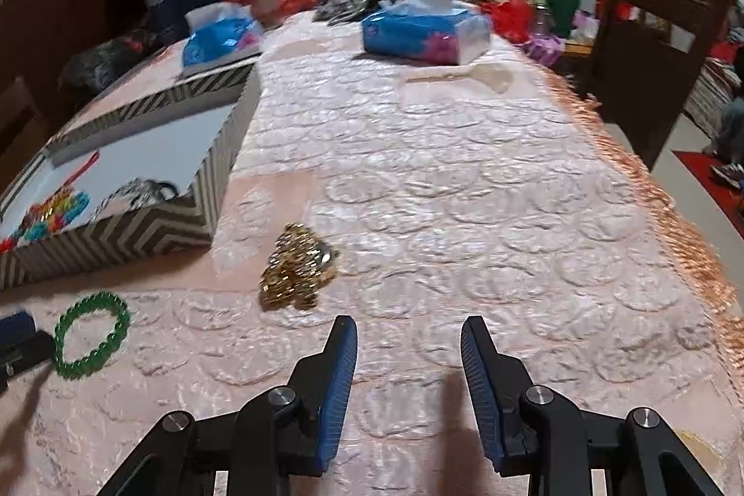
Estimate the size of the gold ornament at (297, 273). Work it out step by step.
Actual span ≈ 3.6 cm
Endpoints: (283, 305), (315, 235)
Span in pixels = √((315 − 283)² + (305 − 235)²) = 77 px
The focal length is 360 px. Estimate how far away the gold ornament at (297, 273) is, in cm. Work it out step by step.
Depth = focal length × actual span / span in pixels = 360 × 3.6 / 77 = 16.8 cm
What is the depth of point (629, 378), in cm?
11.9
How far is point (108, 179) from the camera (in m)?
0.255
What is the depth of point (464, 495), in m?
0.096
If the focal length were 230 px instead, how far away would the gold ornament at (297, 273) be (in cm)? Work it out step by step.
Depth = focal length × actual span / span in pixels = 230 × 3.6 / 77 = 10.8 cm
